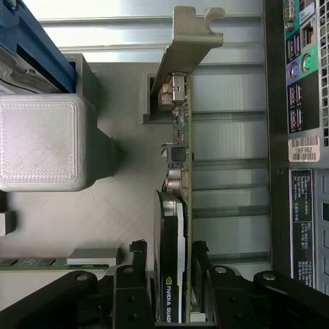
What distance is the silver metal end bracket at <187, 38> from the camera at in centimetres? No need to be exact. Spell it out.
ten centimetres

In this picture, how far from the camera is the gpu at <176, 157> in centimetres? No need to be exact. Spell it out.
fifteen centimetres

camera to the grey plastic fixture at <115, 198> distance pls
[centimetres] No need to be exact. Spell it out.
twenty-two centimetres

Tell me: the spot at <142, 294> or the spot at <47, 201>, which is nearer the camera?
the spot at <142, 294>

I want to know how far the spot at <225, 57> is from the camera. [centimetres] No need to be exact. Spell it out.
twenty-three centimetres

Between the grey plastic fixture at <115, 198> and the gpu at <176, 157>, what's the distance in centimetres? No need to be exact. Spell it out.
nine centimetres

whats closer to the camera the spot at <179, 100> or the spot at <51, 197>
the spot at <179, 100>

